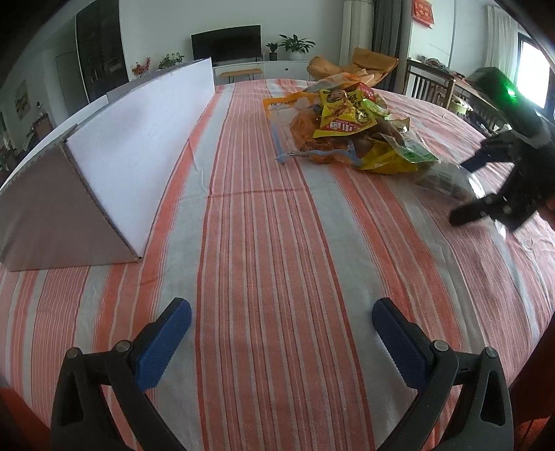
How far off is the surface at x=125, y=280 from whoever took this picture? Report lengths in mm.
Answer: 120 mm
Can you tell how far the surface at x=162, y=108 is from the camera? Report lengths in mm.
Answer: 157 mm
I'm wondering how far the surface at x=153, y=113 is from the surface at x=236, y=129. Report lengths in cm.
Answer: 13.4 cm
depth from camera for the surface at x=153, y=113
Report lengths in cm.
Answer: 14.1 cm
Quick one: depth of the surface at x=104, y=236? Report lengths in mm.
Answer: 103 mm
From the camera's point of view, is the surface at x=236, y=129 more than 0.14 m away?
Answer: Yes
